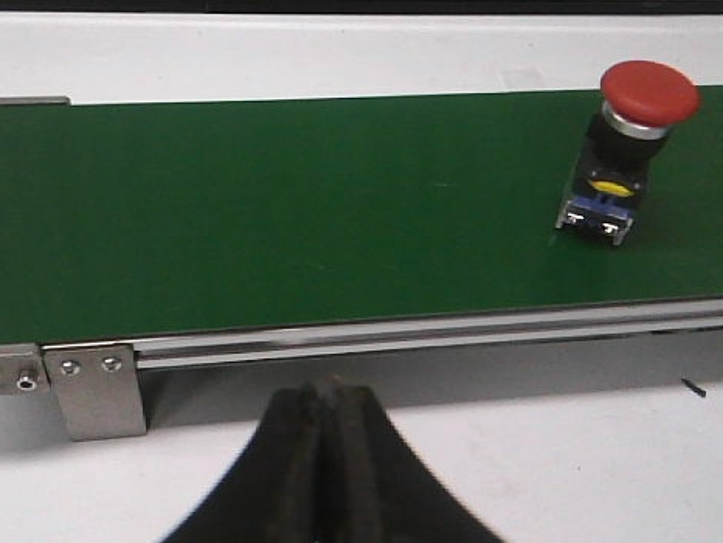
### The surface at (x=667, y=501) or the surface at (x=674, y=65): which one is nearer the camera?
The surface at (x=667, y=501).

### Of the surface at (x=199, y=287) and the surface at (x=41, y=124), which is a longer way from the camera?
The surface at (x=41, y=124).

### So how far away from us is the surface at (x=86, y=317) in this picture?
About 30.0 cm.

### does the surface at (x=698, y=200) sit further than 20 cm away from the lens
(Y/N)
Y.

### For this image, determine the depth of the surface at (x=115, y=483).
About 32.9 cm.

